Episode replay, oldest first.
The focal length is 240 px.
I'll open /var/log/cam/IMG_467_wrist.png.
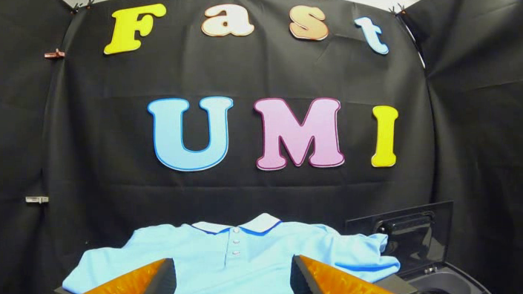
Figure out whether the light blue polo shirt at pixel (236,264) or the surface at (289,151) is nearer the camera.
The light blue polo shirt at pixel (236,264).
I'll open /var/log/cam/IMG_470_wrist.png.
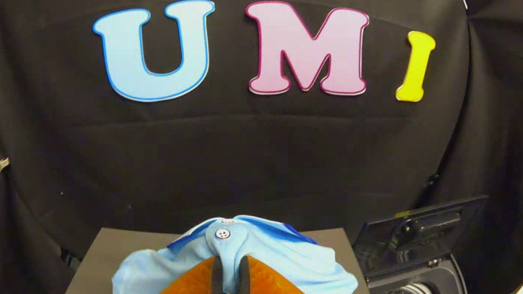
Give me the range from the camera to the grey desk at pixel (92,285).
18.9 centimetres.
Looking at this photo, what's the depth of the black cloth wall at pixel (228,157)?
74.4 centimetres.
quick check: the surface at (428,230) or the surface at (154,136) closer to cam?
The surface at (428,230).
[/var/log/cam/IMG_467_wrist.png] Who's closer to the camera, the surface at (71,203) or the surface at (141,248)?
The surface at (141,248).
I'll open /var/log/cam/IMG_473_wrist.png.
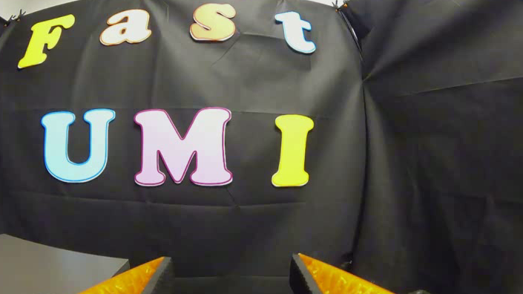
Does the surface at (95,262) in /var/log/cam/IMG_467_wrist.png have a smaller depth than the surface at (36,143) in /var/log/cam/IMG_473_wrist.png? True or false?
True.
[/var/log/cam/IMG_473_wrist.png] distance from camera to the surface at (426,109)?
73.1 centimetres.
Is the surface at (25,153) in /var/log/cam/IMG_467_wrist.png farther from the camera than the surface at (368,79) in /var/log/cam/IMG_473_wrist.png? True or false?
False.
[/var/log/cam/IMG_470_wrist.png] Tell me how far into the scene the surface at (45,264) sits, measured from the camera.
60.5 centimetres.
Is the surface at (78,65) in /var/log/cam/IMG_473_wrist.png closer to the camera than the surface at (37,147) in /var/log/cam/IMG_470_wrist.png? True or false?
False.
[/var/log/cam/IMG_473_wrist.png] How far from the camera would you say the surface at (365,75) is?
101.9 centimetres.
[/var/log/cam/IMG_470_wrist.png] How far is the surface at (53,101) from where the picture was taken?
52.4 centimetres.
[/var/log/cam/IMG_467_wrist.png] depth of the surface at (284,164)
94.0 centimetres.
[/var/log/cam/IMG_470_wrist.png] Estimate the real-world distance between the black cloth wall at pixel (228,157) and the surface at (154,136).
23.7 centimetres.
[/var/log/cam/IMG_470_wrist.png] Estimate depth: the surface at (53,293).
57.1 centimetres.
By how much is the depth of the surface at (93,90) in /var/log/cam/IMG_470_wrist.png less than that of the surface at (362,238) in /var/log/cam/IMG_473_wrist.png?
37.4 centimetres.
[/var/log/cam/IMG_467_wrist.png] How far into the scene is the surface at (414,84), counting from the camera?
106.4 centimetres.
